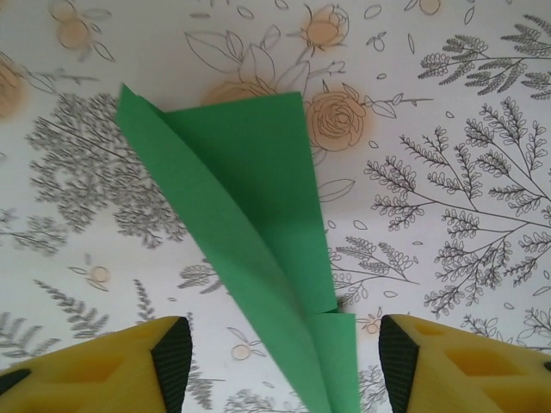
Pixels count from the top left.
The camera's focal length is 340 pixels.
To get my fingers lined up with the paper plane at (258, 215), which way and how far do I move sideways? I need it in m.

0.011 to the left

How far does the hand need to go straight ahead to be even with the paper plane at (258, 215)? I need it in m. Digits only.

0.063

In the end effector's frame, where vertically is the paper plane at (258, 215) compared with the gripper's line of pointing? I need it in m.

0.003 up

